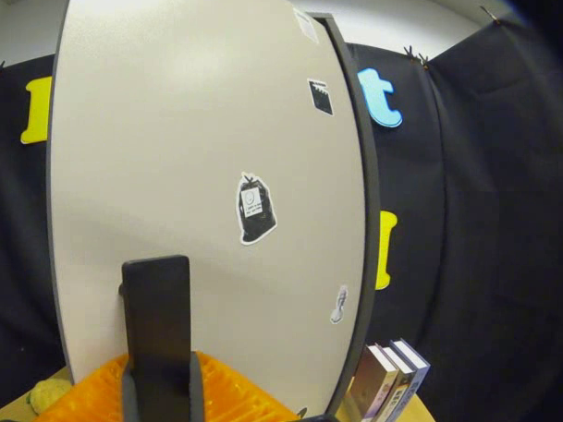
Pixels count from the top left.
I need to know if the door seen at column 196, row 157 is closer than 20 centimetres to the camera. Yes
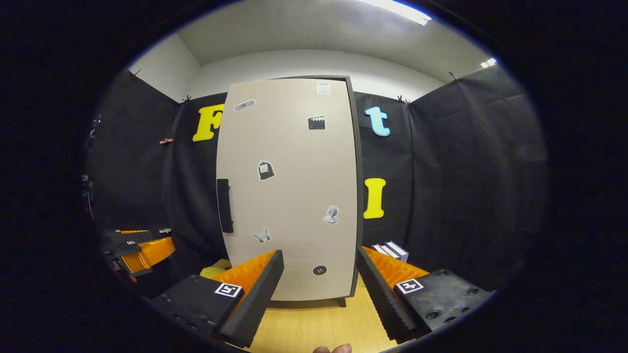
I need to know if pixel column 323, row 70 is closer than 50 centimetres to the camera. No
